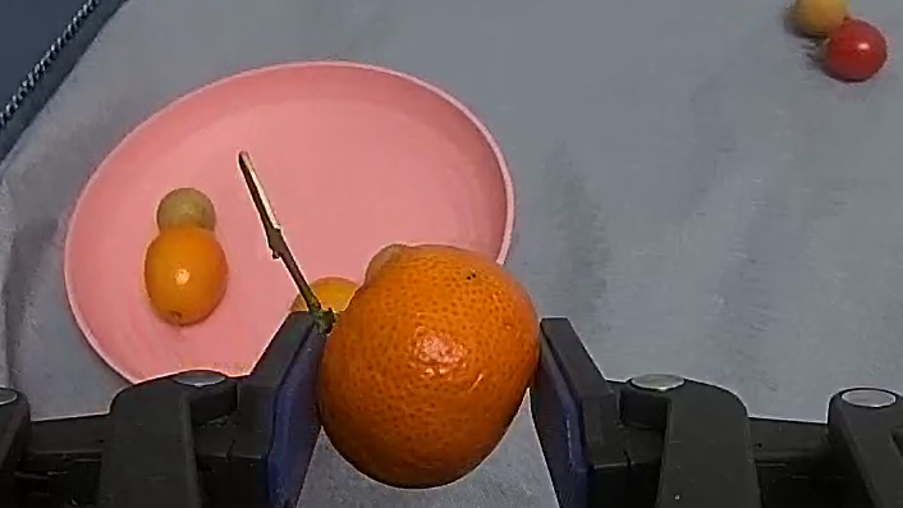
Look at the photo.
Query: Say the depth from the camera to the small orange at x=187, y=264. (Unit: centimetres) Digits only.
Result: 38.7
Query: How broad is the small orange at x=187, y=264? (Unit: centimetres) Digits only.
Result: 3.6
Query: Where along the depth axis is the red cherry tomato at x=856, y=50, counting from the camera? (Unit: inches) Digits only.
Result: 18.0
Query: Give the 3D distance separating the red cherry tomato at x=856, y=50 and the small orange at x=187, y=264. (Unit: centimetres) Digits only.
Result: 34.0
